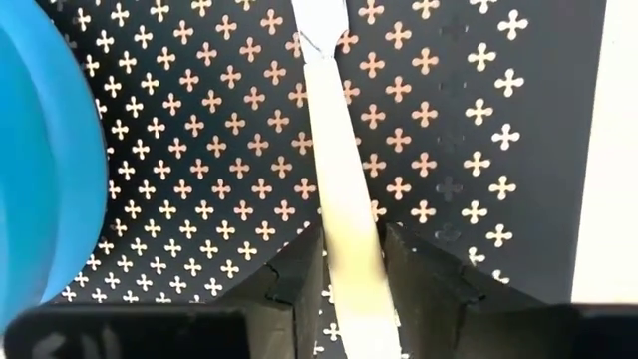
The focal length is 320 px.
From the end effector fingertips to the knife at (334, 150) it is 3 cm.
